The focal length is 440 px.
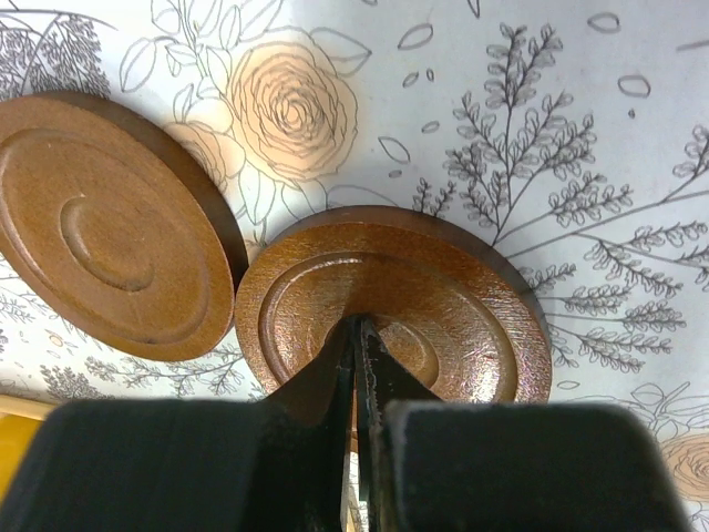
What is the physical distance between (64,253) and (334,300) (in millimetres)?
113

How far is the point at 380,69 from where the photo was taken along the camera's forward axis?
0.11 meters

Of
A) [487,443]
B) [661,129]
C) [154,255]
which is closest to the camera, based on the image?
[487,443]

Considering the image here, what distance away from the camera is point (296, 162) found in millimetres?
128

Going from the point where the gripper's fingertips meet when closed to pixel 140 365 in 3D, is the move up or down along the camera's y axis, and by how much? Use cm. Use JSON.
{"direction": "down", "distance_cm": 2.8}

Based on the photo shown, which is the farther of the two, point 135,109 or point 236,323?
point 236,323

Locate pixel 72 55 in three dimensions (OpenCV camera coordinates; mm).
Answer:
(-86, -65, 129)

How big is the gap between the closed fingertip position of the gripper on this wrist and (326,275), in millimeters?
23

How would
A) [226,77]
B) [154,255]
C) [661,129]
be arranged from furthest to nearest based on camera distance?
[154,255]
[226,77]
[661,129]

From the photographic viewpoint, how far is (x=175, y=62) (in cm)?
12.1

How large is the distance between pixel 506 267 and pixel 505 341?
24mm

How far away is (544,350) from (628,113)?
0.226ft

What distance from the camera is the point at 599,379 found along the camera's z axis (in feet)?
0.46

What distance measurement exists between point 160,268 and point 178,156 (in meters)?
0.05

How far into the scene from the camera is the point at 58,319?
0.21 metres

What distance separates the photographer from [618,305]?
0.12 m

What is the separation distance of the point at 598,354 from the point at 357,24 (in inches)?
4.64

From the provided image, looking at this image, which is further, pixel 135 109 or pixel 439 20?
pixel 135 109

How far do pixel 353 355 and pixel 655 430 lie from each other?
0.368ft

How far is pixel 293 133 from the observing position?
12.3cm

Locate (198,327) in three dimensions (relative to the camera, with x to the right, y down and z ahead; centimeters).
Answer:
(-6.3, 2.2, 17.0)

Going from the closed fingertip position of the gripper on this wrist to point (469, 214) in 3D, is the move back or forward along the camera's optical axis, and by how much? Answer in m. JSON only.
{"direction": "back", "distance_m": 0.028}

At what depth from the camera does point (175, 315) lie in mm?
171

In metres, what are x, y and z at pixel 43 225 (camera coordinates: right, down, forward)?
(-0.121, -0.017, 0.164)

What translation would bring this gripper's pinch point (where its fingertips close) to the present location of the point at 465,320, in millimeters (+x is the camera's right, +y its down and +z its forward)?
(34, -3, -16)

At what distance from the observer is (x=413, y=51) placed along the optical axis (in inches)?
4.04
